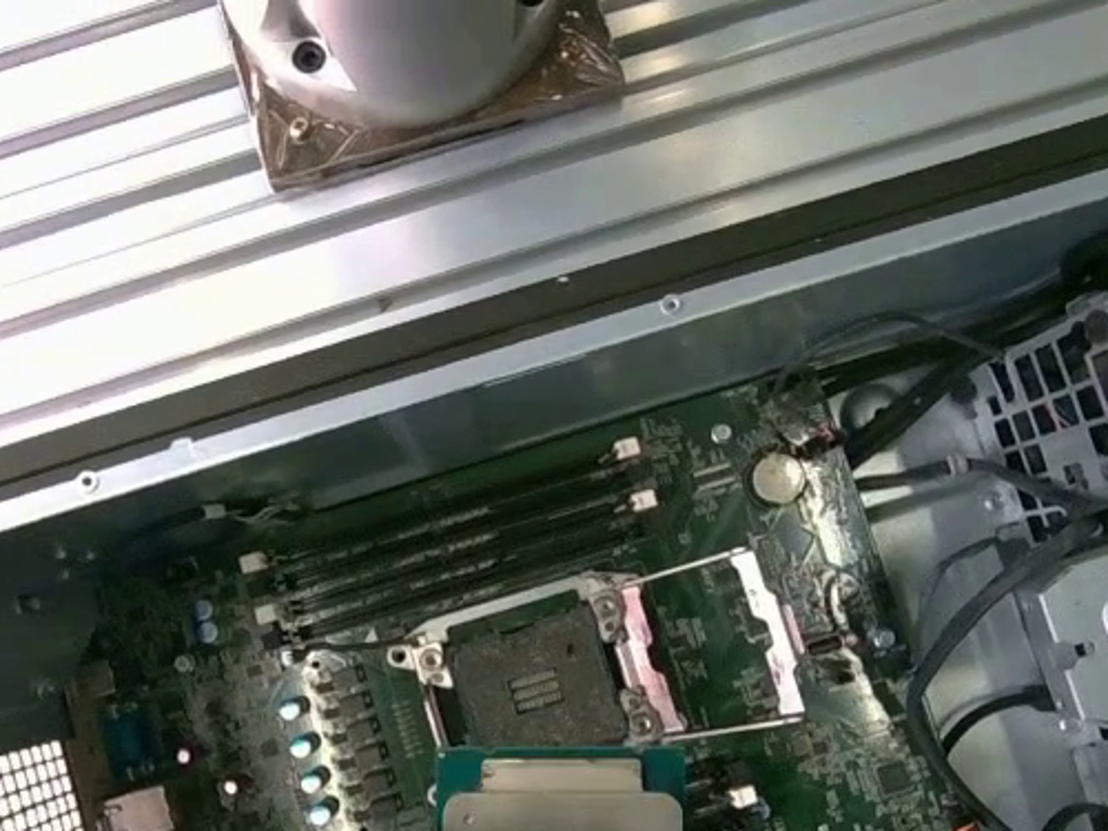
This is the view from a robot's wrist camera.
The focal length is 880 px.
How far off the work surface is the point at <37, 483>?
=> Roughly 16.8 centimeters.
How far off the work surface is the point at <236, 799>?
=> Roughly 2.0 centimeters.
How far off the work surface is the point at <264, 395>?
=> Roughly 16.8 centimeters.
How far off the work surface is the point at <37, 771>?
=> Roughly 7.3 centimeters.
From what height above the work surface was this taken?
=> Roughly 36.1 centimeters.
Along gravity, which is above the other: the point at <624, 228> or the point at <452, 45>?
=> The point at <452, 45>.
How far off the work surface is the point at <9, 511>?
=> Roughly 16.7 centimeters.
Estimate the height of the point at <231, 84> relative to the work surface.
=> Roughly 0.0 centimeters.
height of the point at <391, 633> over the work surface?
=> Roughly 1.9 centimeters.
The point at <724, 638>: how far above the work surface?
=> Roughly 1.7 centimeters.
